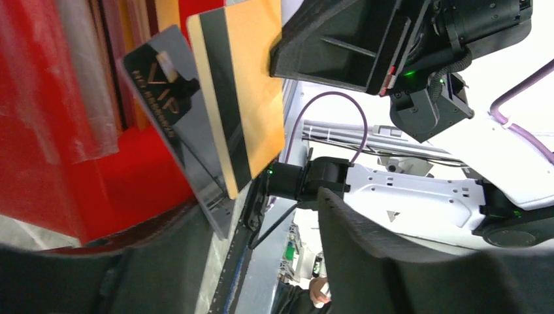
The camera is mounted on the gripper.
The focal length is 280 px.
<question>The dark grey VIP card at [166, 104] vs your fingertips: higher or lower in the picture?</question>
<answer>higher</answer>
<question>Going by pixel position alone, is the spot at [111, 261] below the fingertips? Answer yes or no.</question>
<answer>yes</answer>
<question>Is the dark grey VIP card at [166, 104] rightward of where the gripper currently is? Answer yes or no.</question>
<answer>no</answer>
